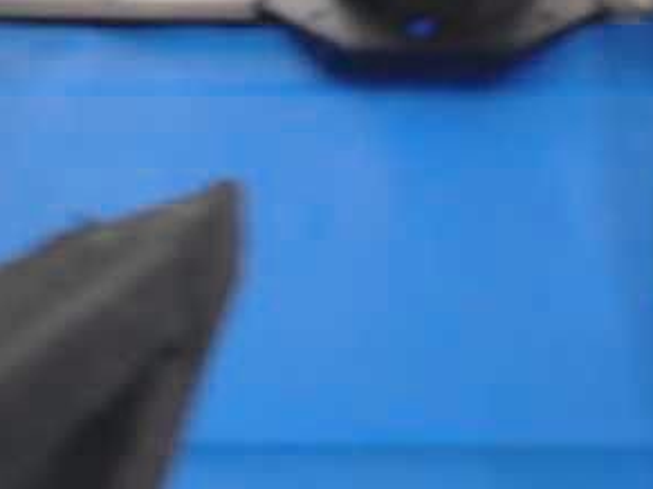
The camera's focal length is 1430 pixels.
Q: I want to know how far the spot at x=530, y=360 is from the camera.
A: 57.6 centimeters.
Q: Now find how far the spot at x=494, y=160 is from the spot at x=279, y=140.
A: 10.7 centimeters.
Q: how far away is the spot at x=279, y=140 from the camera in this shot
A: 71.0 centimeters.
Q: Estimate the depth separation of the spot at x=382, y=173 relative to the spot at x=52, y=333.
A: 56.6 centimeters.
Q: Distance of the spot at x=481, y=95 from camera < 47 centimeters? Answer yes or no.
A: No.
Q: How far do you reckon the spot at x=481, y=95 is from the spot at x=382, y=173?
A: 8.9 centimeters.
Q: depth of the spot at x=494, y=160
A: 69.1 centimeters.
